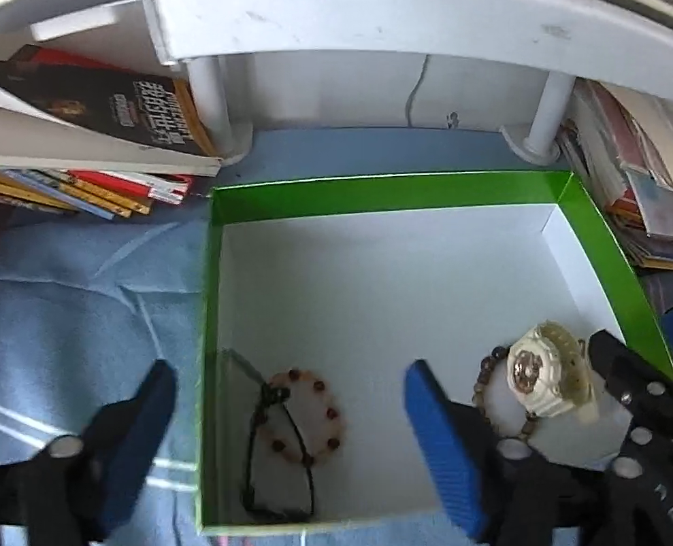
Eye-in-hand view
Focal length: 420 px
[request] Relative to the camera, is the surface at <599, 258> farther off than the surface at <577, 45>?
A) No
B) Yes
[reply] B
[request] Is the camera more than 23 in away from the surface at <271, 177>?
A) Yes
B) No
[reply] B
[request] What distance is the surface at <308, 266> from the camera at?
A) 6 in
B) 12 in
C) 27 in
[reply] B
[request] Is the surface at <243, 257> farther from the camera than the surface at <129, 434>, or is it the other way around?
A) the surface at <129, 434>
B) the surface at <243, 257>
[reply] B
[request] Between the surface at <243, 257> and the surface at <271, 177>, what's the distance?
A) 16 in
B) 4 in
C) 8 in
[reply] B
